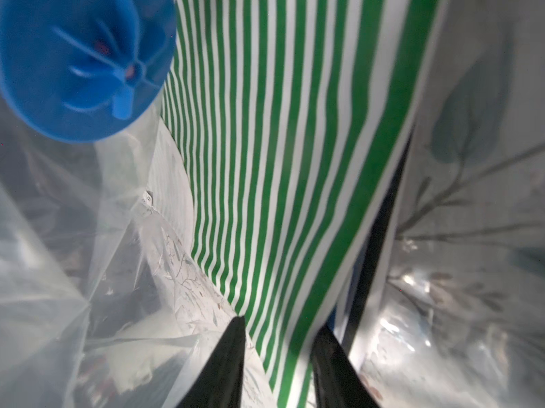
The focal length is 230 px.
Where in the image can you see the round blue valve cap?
(79, 67)

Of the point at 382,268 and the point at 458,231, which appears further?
the point at 382,268

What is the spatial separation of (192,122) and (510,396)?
6.85 inches

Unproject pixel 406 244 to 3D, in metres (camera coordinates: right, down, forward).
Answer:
(0.047, 0.013, 0.079)

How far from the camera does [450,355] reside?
0.078 metres

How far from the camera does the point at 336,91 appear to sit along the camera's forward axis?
0.071m

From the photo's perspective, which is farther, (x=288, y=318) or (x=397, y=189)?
(x=288, y=318)

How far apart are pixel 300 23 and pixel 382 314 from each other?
10.5cm

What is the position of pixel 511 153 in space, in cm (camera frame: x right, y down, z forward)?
(5.8, -1.1, 5.3)

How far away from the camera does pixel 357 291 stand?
9.3 cm

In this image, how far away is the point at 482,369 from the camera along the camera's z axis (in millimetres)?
71

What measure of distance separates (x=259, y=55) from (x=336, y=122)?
40 millimetres

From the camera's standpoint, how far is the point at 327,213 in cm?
8.7

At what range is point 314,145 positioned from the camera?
3.28 inches

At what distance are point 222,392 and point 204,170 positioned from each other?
0.110 m

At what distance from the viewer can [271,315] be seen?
123 millimetres

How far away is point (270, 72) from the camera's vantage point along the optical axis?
3.39 inches
